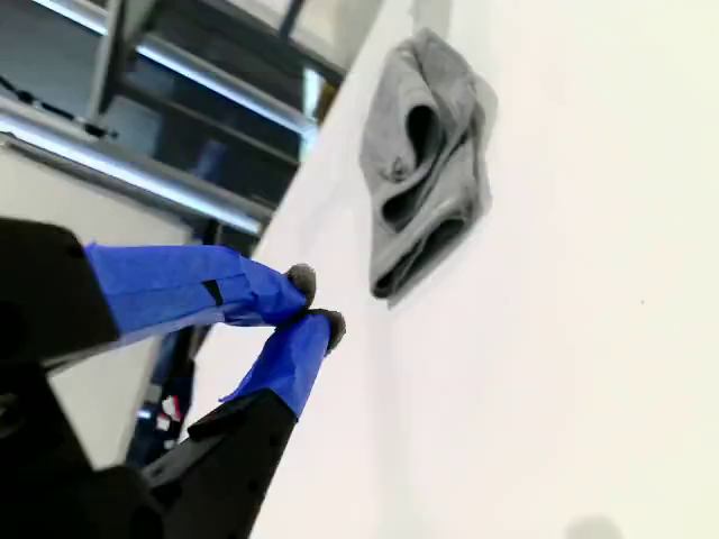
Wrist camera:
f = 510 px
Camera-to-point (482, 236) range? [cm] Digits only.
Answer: 29
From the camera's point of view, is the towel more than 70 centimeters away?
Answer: no
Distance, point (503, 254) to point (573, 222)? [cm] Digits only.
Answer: 4
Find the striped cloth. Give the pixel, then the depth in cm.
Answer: can't see any striped cloth
